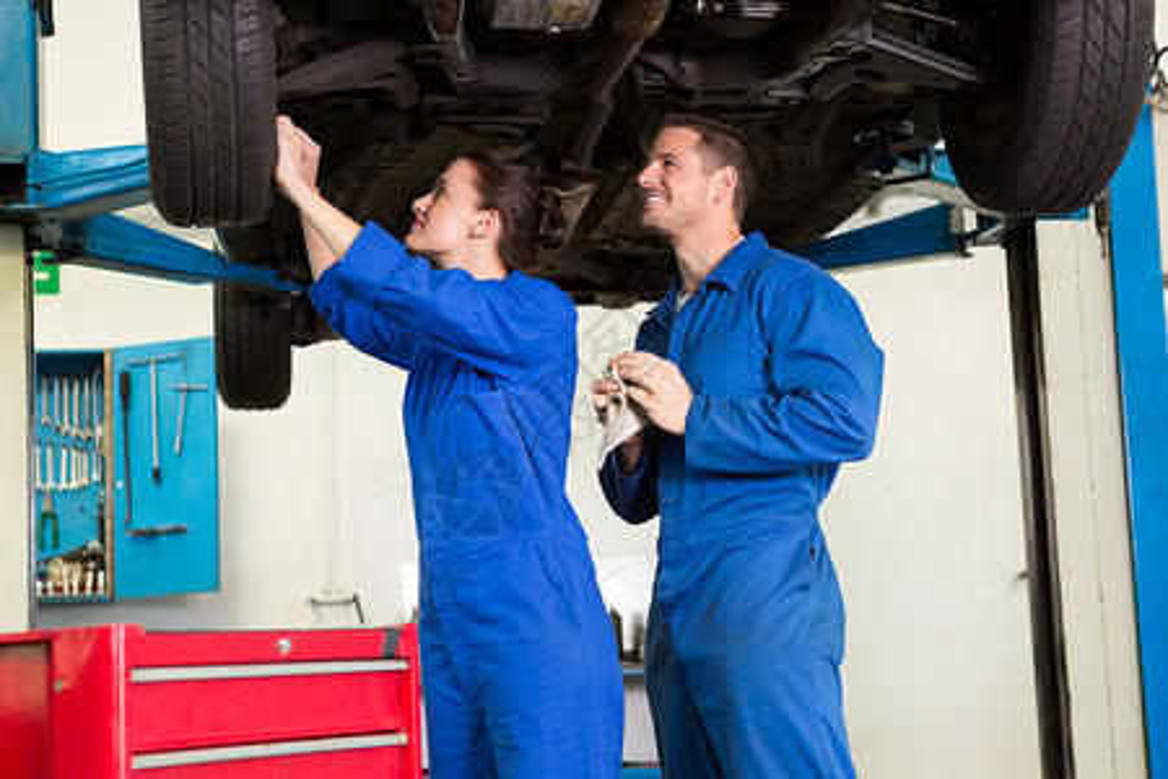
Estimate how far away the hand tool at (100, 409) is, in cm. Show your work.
Edge pixels: (100, 370), (102, 453)
Real size parallel to the image plane ≈ 36.4 cm
Size in the image = sqrt((102 - 100)^2 + (453 - 370)^2) = 83 px
Focal length ≈ 1440 px
Depth = focal length * real size / size in the image = 1440 * 36.4 / 83 = 631.5 cm
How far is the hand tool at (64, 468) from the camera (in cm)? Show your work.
Edge pixels: (65, 445), (63, 490)
Real size parallel to the image plane ≈ 19.8 cm
Size in the image = sqrt((65 - 63)^2 + (490 - 445)^2) = 45 px
Depth = focal length * real size / size in the image = 1440 * 19.8 / 45 = 633.6 cm
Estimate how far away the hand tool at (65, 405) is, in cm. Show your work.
Edge pixels: (62, 376), (64, 433)
Real size parallel to the image plane ≈ 25.0 cm
Size in the image = sqrt((64 - 62)^2 + (433 - 376)^2) = 57 px
Depth = focal length * real size / size in the image = 1440 * 25.0 / 57 = 631.6 cm
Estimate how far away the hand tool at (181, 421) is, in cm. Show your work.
Edge pixels: (203, 384), (175, 455)
Real size parallel to the image plane ≈ 31.7 cm
Size in the image = sqrt((203 - 175)^2 + (455 - 384)^2) = 76 px
Depth = focal length * real size / size in the image = 1440 * 31.7 / 76 = 600.6 cm
